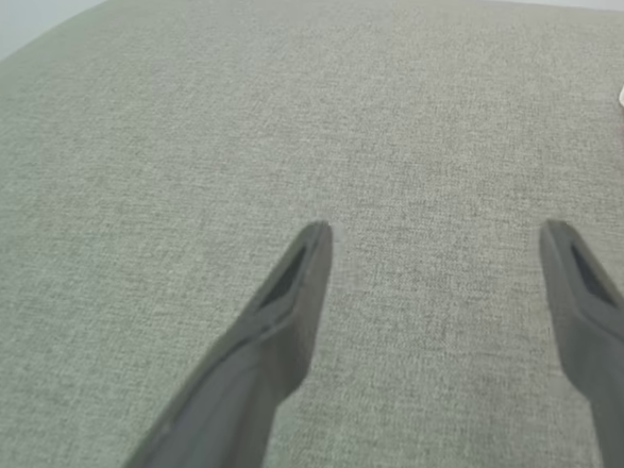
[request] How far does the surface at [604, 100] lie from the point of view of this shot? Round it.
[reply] From the lens, the surface at [604, 100] is about 24 cm away.
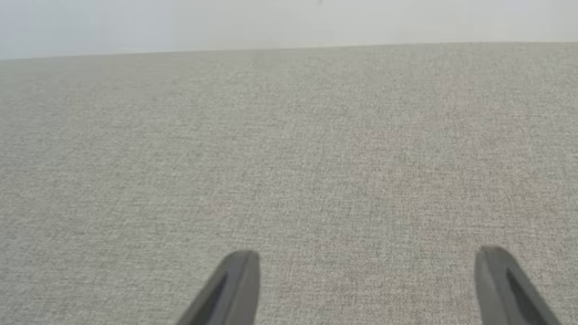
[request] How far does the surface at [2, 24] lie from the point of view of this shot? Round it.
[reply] From the lens, the surface at [2, 24] is about 72 cm away.
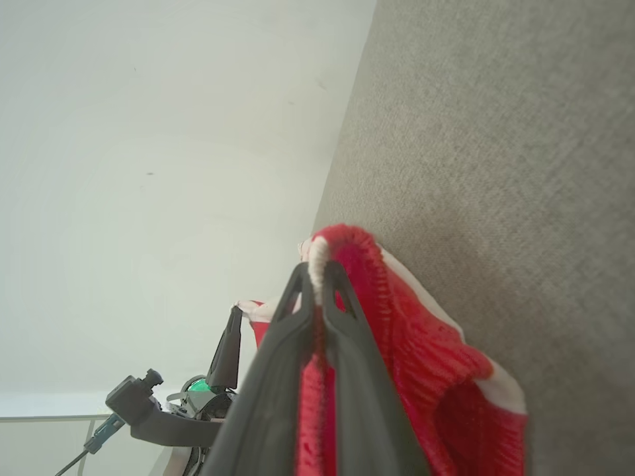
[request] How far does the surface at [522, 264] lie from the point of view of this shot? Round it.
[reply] From the lens, the surface at [522, 264] is about 10 cm away.
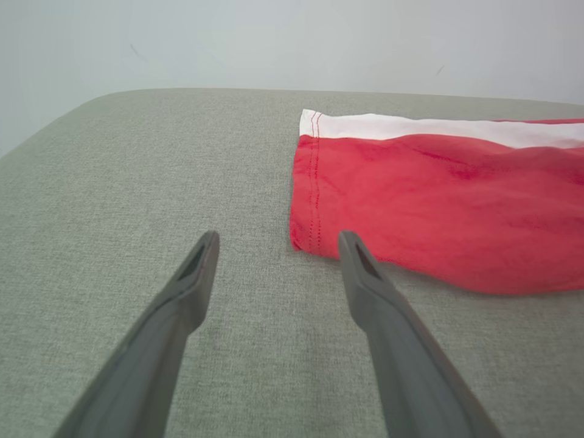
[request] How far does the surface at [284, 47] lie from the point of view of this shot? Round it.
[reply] From the lens, the surface at [284, 47] is about 57 cm away.
